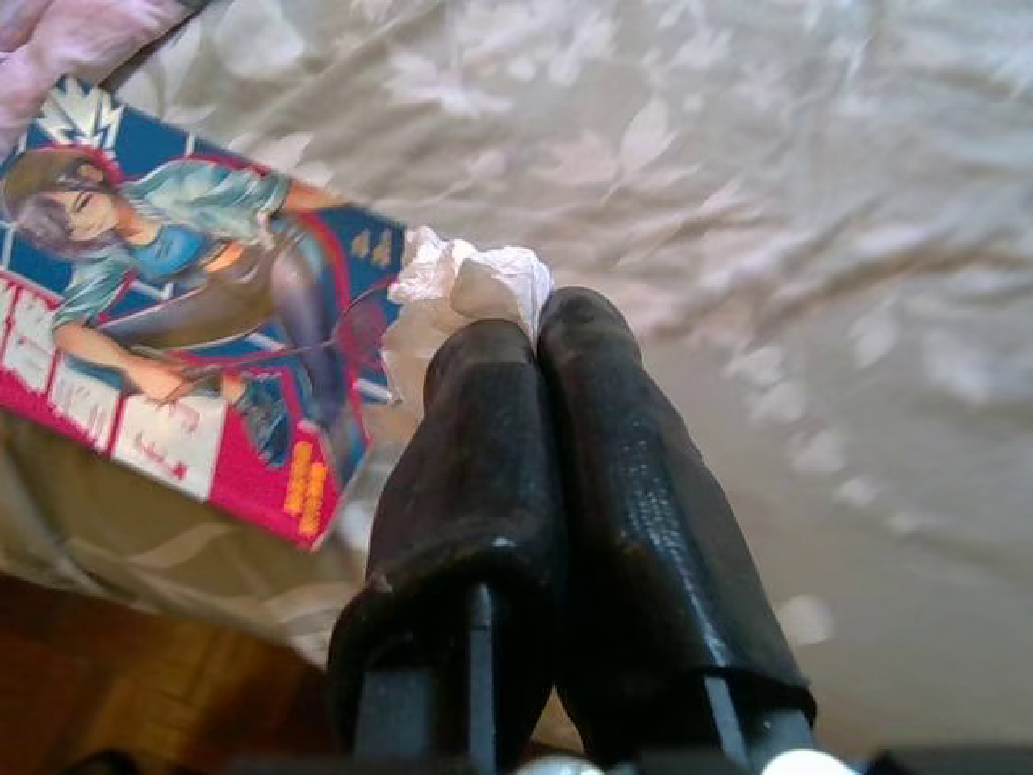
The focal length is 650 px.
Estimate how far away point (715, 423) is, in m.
0.304
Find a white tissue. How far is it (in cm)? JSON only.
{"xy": [449, 286], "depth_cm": 10.1}
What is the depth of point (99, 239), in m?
0.285
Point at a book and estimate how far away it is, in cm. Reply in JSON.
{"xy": [196, 307], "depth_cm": 28.4}
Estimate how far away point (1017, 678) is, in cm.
28.1
